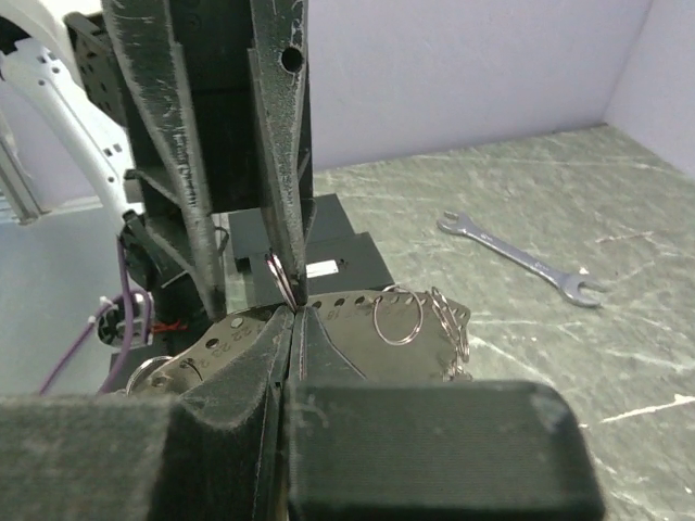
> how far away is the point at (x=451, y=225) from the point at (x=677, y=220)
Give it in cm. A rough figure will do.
That's roughly 30 centimetres.
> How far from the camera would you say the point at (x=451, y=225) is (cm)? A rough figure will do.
The camera is 66 centimetres from the point at (x=451, y=225).
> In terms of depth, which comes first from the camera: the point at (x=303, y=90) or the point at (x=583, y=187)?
That would be the point at (x=303, y=90).
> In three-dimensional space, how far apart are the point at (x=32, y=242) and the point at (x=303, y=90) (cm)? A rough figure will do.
Around 67 centimetres, point to point.
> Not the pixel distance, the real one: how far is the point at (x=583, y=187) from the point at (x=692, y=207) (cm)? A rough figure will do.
My estimate is 14 centimetres.
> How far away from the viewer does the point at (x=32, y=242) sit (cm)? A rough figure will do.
65 centimetres.
